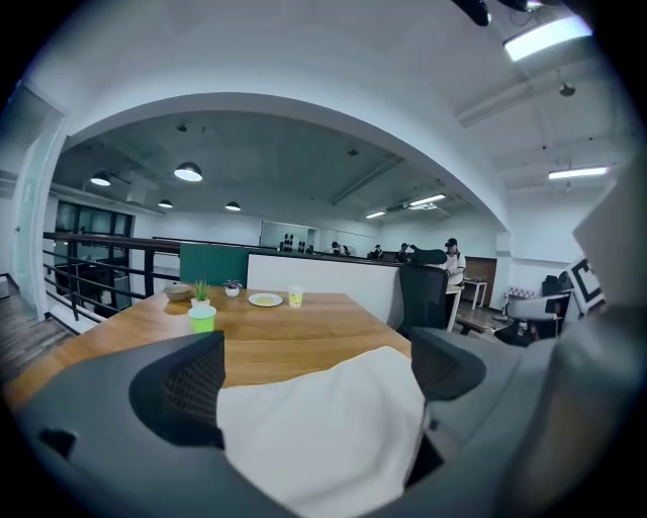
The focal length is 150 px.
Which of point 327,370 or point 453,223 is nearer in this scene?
point 327,370

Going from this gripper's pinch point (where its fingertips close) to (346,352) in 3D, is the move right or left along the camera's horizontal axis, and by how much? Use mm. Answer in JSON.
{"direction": "right", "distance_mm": 60}

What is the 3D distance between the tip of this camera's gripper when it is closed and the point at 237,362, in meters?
0.32

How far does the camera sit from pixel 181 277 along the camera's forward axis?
0.71 meters

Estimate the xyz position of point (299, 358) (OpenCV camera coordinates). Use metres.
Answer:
(-0.054, 0.250, 0.335)

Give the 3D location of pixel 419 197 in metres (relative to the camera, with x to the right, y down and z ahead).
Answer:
(3.164, -1.950, 4.272)

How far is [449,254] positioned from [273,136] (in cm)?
404.5

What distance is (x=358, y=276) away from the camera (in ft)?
3.28

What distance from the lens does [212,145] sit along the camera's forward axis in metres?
2.62

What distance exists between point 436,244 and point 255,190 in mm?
6457

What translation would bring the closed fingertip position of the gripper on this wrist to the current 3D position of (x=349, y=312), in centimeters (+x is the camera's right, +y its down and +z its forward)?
(11.9, 19.7, 56.2)

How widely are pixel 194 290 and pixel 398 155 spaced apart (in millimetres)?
2024

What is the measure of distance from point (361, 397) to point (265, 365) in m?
0.21

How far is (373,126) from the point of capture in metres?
1.03

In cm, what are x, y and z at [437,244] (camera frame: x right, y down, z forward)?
(382.3, -44.4, 432.6)

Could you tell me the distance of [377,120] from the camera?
3.370 ft

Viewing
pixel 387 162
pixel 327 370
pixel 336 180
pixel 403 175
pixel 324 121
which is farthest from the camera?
pixel 336 180

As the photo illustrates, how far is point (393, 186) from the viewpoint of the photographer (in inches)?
166.57

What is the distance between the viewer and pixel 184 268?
2.345ft

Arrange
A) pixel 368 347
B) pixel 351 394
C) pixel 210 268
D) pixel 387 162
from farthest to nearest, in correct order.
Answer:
pixel 387 162 > pixel 210 268 > pixel 368 347 > pixel 351 394

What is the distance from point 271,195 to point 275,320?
5441 millimetres

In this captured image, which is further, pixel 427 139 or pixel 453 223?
pixel 453 223

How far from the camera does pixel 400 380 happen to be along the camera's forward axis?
10.61 inches

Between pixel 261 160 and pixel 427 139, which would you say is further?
pixel 261 160

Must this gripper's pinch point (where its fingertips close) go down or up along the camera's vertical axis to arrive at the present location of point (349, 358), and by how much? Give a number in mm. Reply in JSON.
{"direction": "down", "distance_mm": 212}

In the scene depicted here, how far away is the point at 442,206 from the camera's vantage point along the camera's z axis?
4.06 meters

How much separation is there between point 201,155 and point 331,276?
463.5cm
